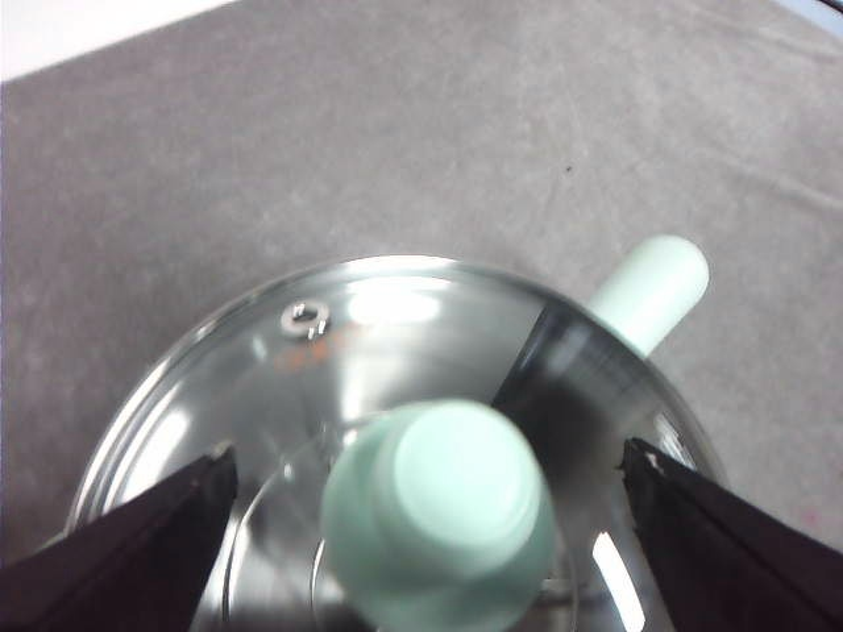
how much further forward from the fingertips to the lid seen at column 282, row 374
Something like 43 millimetres.
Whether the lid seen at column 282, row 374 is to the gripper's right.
No.
